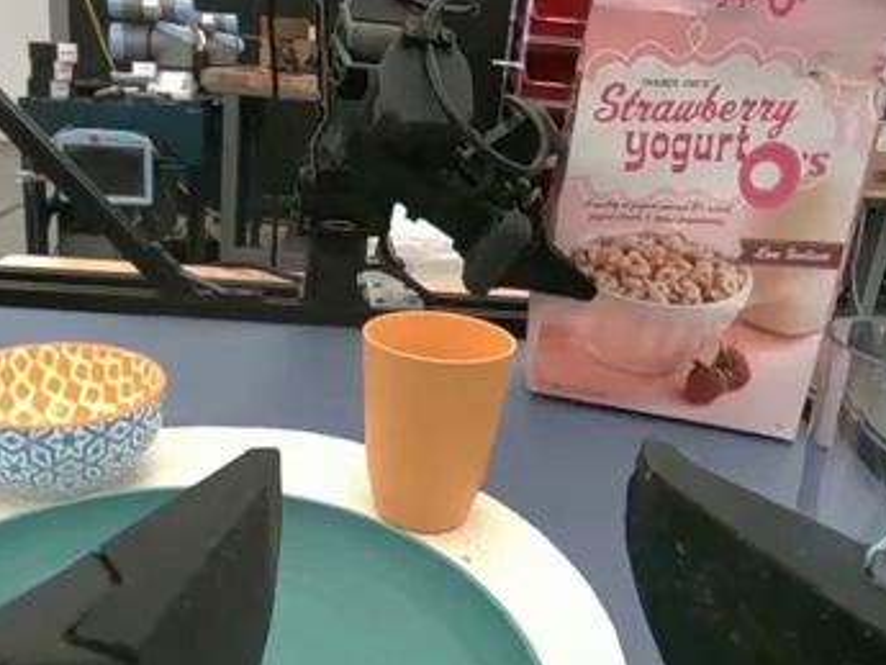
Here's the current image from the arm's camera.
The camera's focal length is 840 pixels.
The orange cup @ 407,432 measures 6.8 centimetres across.
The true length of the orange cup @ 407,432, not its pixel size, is 11.4 centimetres.
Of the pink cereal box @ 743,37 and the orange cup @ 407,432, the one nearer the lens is the orange cup.
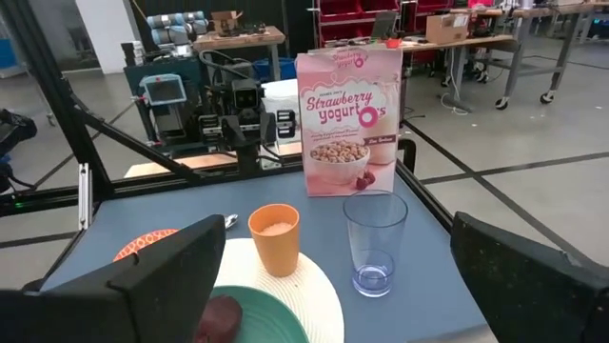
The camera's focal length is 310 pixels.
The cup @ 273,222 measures 6.7 centimetres across.
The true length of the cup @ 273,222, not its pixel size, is 11.4 centimetres.
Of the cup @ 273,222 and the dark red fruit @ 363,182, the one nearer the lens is the cup.
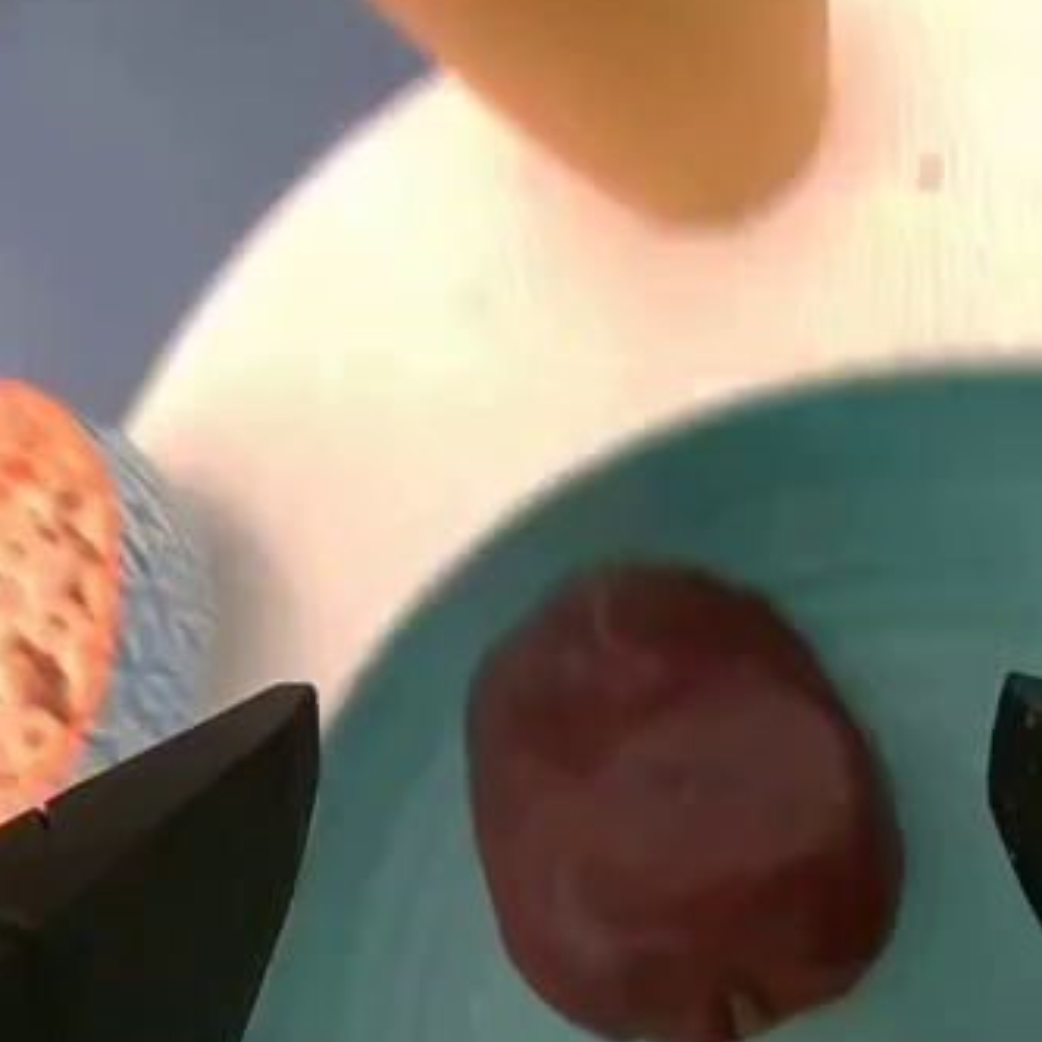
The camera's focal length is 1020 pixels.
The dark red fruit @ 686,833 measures 5.5 centimetres across.
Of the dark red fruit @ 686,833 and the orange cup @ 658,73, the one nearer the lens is the dark red fruit.
